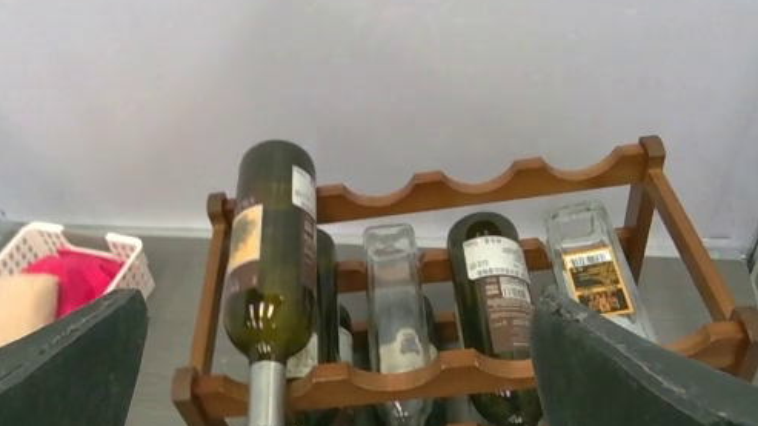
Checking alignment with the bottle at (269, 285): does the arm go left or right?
Left.
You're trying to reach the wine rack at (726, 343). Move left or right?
Right.
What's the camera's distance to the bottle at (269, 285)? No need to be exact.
52 centimeters.
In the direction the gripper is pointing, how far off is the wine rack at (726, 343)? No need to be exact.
15 centimeters.
